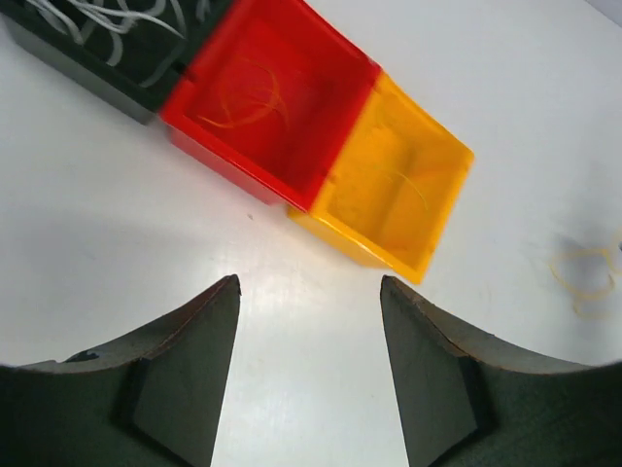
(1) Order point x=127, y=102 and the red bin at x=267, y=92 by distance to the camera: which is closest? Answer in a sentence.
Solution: Pretty sure it's point x=127, y=102.
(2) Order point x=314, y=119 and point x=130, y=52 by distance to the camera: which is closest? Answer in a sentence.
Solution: Pretty sure it's point x=130, y=52.
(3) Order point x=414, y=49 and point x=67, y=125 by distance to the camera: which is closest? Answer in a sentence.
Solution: Pretty sure it's point x=67, y=125.
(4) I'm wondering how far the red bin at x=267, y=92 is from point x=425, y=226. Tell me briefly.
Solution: Approximately 18.8 cm.
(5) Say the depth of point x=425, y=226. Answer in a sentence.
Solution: Its depth is about 34.6 cm.
